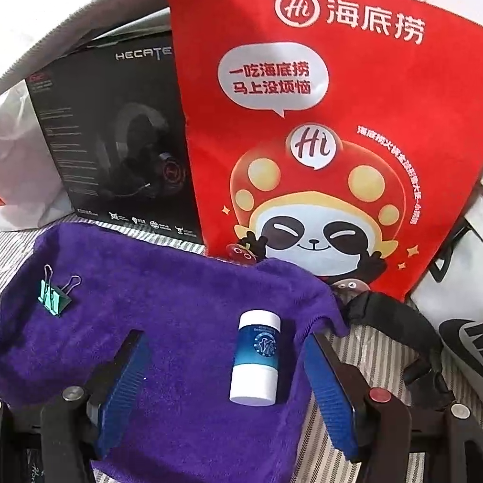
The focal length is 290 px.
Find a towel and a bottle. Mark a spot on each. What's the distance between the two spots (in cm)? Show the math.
Towel: at (210, 458), depth ≈ 19.3 cm
Bottle: at (256, 363), depth ≈ 21.2 cm
Difference in the image plane ≈ 8.5 cm
Depth difference = 21.2 − 19.3 = 1.9 cm
Straight-line distance = √(difference in the image plane² + depth difference²) = √(8.5² + 1.9²) = 8.7 cm
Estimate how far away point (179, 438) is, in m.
0.204
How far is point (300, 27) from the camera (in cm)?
13.2
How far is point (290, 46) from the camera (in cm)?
14.4
